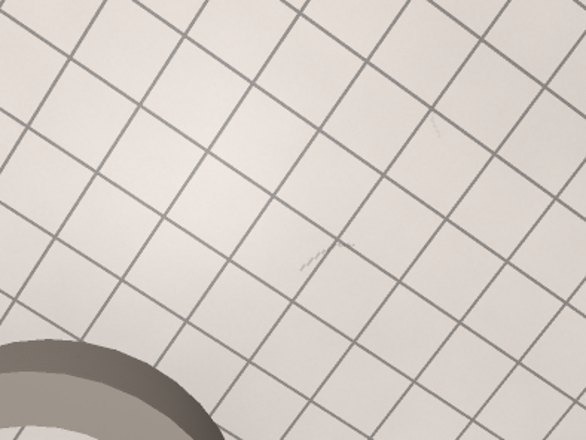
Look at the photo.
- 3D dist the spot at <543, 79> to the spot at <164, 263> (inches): 4
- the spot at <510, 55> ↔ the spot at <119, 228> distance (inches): 4
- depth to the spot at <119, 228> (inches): 8
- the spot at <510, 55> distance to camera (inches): 8
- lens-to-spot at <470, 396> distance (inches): 9
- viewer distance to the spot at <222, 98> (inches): 8
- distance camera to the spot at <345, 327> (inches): 9
